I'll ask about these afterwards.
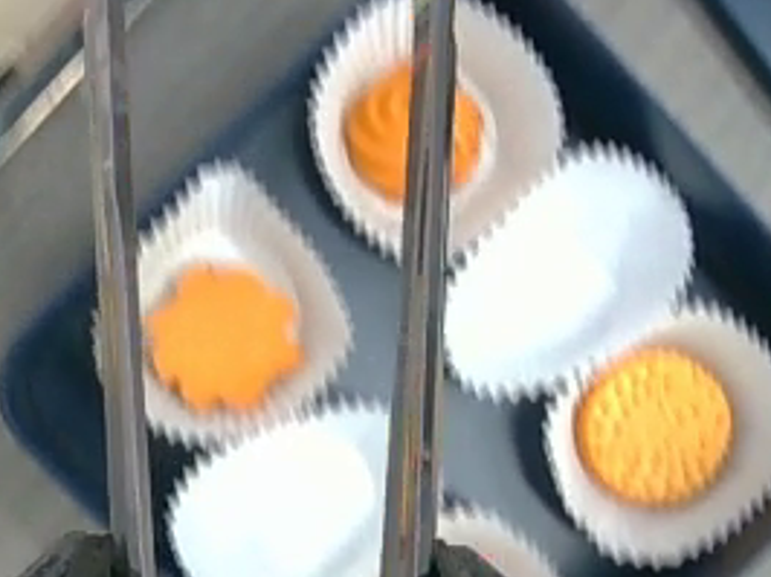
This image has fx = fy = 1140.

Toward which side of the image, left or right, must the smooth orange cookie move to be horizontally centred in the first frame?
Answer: Left
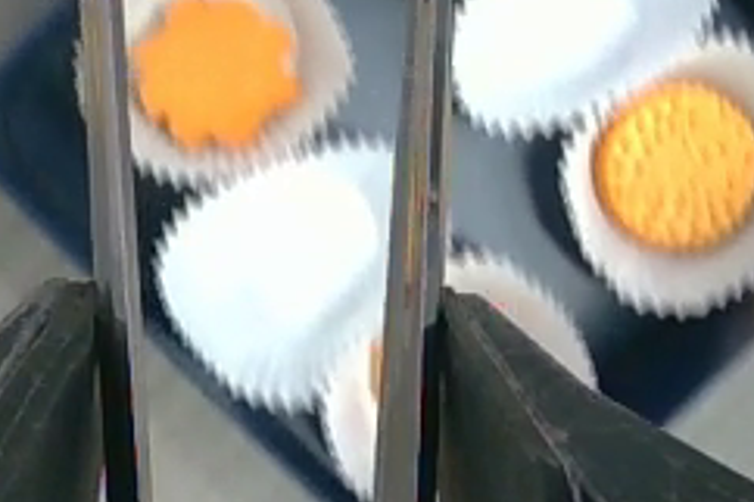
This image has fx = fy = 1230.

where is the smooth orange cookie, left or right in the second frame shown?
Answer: Right
